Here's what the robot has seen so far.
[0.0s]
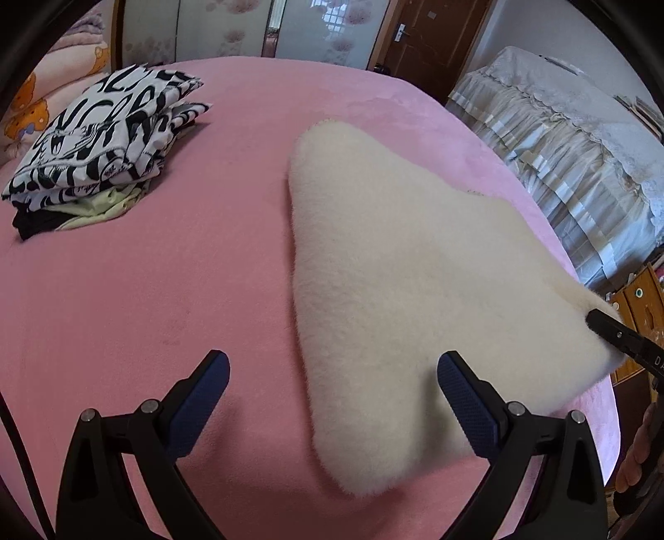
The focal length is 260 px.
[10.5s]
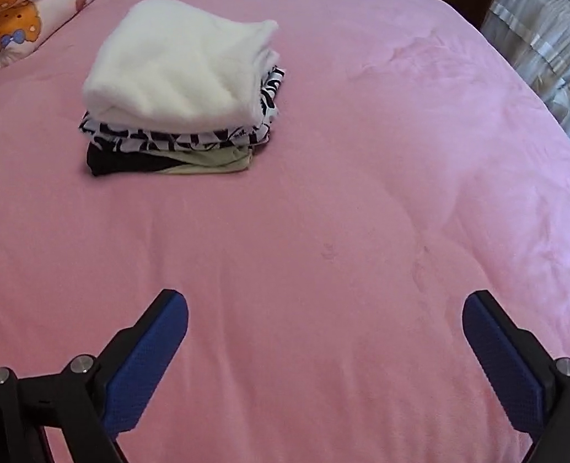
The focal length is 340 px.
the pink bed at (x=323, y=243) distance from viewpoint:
41.6 cm
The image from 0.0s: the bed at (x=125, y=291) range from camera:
16.0 cm
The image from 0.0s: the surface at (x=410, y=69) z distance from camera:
181.3 cm
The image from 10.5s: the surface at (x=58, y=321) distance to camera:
32.9 cm
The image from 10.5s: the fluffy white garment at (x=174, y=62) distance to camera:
43.1 cm
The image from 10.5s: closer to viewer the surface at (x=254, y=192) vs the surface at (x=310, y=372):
the surface at (x=310, y=372)
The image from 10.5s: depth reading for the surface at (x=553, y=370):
6.0 cm
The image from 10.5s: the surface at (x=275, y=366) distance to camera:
33.3 cm
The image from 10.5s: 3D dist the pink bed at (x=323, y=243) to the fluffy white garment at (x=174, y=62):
33.3 cm
